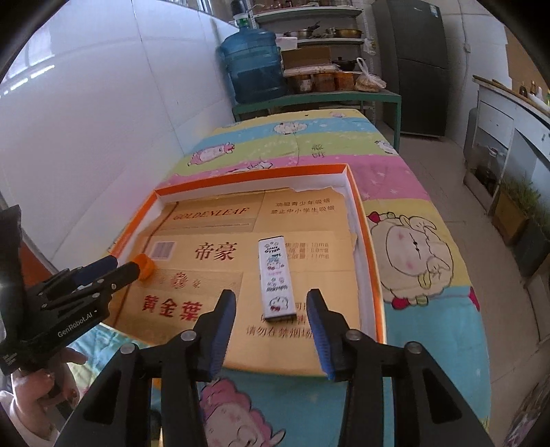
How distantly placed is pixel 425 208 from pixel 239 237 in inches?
8.97

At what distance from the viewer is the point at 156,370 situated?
6.2 cm

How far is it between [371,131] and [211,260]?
1.440 feet

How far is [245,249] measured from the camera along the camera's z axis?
0.213 meters

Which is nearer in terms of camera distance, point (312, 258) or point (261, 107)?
point (312, 258)

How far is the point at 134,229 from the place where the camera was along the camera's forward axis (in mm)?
262

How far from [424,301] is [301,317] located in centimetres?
10.8

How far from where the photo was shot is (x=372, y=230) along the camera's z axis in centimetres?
20.5

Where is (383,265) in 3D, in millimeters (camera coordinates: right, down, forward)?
(102, 23, 175)

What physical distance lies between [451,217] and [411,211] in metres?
0.995

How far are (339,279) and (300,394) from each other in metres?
0.100

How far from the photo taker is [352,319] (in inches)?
5.81

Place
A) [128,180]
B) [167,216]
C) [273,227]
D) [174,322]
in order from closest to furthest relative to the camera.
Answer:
[174,322], [273,227], [167,216], [128,180]

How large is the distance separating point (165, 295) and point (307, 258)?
15.0 cm

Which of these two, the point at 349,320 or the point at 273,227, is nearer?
the point at 349,320

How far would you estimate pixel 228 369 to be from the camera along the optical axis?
0.452 feet

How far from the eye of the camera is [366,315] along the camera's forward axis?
143mm

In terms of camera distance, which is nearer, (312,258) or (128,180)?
(312,258)

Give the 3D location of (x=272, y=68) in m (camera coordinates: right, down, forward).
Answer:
(-0.002, -0.806, 0.751)

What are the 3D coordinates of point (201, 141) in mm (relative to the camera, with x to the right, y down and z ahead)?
(-220, -302, 572)

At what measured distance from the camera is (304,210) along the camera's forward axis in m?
0.242

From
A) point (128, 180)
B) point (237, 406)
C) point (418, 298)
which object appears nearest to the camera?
point (237, 406)

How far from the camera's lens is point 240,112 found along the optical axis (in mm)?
872
